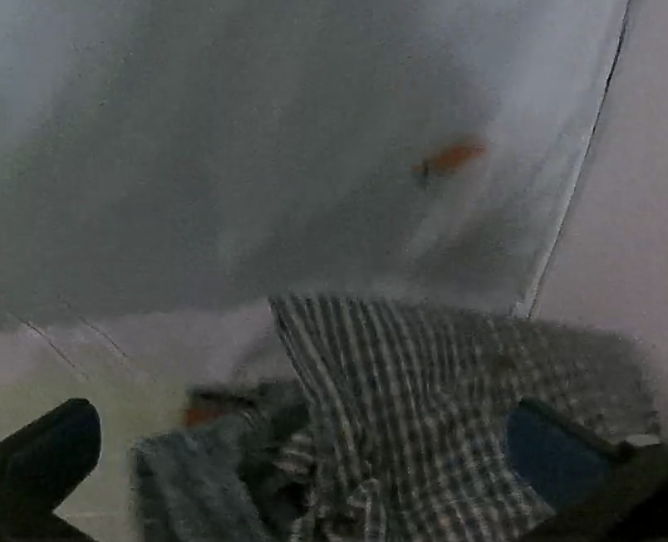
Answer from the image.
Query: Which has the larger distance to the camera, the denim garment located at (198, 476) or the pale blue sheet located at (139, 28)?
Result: The pale blue sheet is further away.
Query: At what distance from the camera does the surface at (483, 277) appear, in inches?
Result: Roughly 20.0 inches from the viewpoint.
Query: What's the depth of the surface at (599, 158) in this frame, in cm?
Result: The depth is 47.6 centimeters.
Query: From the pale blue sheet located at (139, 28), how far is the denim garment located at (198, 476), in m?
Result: Approximately 0.246 meters.
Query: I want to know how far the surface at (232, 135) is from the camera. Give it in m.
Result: About 0.384 meters.
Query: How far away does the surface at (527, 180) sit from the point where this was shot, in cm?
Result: Around 46.9 centimeters.
